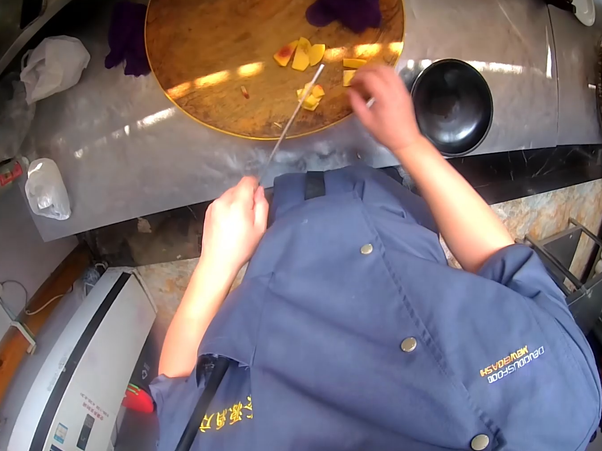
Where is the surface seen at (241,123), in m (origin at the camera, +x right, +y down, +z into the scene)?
(-0.107, -0.182, 0.459)

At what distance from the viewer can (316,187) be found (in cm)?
43.1

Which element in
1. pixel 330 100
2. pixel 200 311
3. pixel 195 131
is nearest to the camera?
pixel 200 311

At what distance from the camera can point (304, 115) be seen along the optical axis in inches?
17.61

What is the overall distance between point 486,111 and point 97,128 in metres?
0.932

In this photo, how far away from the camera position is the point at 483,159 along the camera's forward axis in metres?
1.381

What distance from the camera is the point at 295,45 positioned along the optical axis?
1.283 ft

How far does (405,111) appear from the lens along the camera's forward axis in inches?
13.54

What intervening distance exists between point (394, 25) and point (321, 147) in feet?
0.979

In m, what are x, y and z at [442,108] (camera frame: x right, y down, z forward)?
(0.308, -0.253, 0.498)

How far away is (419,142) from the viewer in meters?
0.362

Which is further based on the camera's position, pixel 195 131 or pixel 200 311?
pixel 195 131

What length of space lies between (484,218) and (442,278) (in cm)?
17.7

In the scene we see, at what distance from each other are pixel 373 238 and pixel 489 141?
532 millimetres

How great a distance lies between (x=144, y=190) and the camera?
23.58 inches

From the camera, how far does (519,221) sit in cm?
161.8

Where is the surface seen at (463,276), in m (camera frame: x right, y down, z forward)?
(0.145, 0.047, 0.211)

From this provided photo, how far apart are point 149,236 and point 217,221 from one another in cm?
161.3

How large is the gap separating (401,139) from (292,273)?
0.779 feet

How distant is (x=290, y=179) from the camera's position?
487 mm

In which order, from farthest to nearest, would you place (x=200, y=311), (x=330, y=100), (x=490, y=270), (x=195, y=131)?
(x=195, y=131)
(x=330, y=100)
(x=200, y=311)
(x=490, y=270)

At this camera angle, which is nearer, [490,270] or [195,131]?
[490,270]
